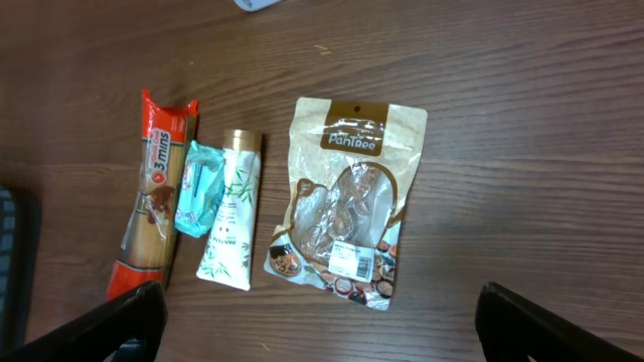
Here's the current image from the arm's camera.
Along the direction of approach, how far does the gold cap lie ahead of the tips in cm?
31.6

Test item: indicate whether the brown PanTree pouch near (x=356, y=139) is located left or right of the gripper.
right

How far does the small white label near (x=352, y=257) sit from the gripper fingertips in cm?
27.7

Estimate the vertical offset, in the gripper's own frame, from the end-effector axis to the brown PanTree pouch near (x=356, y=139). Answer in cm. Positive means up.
-4.2

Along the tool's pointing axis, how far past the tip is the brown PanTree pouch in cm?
28.9

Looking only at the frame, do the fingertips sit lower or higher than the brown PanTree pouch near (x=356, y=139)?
lower

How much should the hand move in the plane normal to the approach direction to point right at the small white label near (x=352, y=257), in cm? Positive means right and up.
(3.6, -16.0)

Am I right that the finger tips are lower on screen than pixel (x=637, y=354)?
no

